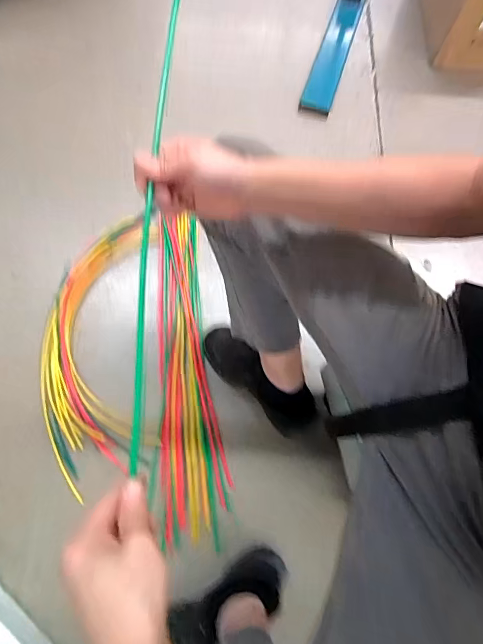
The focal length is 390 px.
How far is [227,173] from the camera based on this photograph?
37.9 cm

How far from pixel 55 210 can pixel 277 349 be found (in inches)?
31.49

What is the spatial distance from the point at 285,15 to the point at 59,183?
40.28 inches

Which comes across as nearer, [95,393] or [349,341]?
[349,341]

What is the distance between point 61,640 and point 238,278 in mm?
617

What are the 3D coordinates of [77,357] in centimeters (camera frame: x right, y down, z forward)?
(-34.0, 7.3, 80.7)

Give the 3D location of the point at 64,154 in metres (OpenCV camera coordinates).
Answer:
(-0.487, -0.461, 1.070)

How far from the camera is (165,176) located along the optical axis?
0.384m

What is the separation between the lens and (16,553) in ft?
2.279

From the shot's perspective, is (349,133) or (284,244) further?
(349,133)

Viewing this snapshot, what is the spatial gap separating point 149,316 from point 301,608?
576 mm

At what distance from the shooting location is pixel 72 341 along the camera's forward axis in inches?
32.13

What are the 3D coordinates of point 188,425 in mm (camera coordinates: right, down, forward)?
(-109, 212, 799)

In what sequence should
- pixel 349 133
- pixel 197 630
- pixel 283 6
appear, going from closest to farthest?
1. pixel 197 630
2. pixel 349 133
3. pixel 283 6

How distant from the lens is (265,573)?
2.087 ft

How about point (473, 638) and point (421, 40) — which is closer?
point (473, 638)

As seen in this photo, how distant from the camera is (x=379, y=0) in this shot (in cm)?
139.7

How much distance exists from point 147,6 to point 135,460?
4.873 ft

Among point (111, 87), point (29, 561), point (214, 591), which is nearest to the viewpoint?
point (214, 591)

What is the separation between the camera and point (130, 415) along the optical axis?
777mm

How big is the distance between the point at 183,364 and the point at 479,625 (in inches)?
24.02

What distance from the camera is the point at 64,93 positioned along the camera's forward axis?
3.779 ft

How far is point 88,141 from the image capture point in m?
1.123
